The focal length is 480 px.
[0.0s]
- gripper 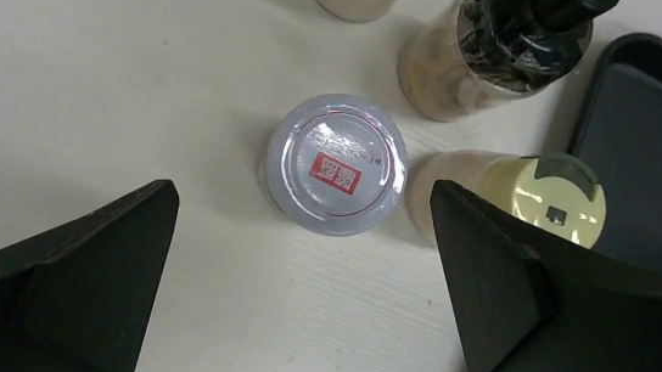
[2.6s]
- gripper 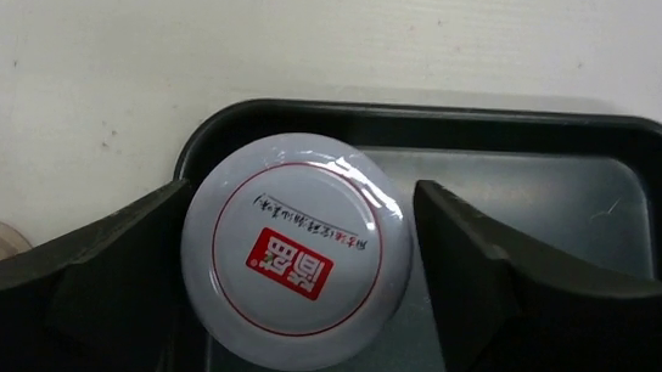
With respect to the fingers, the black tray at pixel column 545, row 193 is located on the right.
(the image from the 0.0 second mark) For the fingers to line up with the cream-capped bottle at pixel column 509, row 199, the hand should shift 8.7 cm to the right.
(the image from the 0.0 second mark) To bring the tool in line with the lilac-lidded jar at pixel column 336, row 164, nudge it right.
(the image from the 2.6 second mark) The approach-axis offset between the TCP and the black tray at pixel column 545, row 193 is 4.4 cm.
